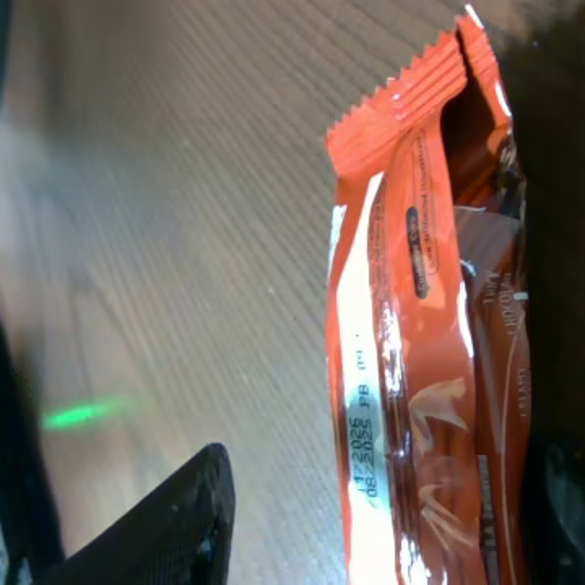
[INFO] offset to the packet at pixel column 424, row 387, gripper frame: 0.3 inches to the right; 0.9 inches up; 0.2 inches back
